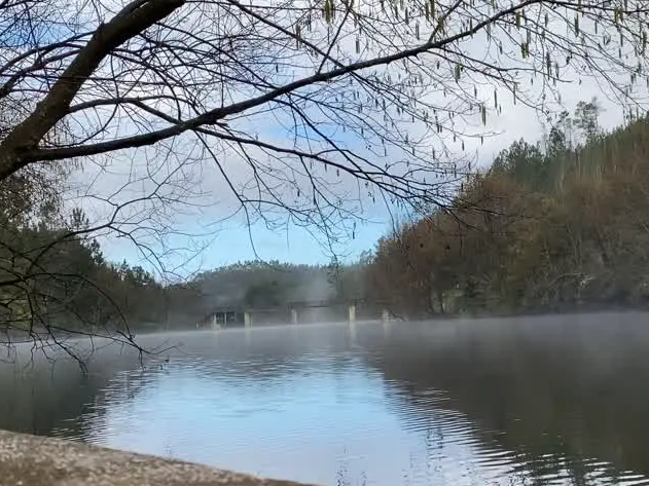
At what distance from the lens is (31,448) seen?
24.8 feet

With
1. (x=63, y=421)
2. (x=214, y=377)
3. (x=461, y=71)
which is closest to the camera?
(x=461, y=71)

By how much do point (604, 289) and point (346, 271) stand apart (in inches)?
2256

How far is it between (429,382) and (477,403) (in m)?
5.03

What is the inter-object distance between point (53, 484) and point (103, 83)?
2737 mm

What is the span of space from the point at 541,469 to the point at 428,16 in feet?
26.5

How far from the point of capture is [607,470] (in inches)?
433

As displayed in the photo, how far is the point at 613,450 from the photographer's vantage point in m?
12.2

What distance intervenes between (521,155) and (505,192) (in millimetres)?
3706

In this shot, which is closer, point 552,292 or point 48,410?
point 48,410

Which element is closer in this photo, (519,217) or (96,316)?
(519,217)

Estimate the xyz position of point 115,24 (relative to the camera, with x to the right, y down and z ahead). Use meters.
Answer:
(-1.31, -1.39, 6.10)

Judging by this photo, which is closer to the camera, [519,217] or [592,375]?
[519,217]

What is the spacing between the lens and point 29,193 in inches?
354

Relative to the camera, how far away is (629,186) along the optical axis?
5686 cm

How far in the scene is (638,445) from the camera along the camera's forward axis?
12321mm

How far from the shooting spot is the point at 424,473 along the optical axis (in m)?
11.9

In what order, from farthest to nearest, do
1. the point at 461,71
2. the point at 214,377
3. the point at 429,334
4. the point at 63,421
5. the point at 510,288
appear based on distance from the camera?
the point at 510,288 → the point at 429,334 → the point at 214,377 → the point at 63,421 → the point at 461,71

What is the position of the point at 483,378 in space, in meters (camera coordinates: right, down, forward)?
(4.05, 3.45, 23.35)

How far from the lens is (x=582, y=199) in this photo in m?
59.1

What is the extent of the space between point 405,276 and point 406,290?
20.4ft

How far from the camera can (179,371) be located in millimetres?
35937

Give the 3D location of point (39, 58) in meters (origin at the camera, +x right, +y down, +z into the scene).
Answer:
(-2.03, -1.34, 7.01)
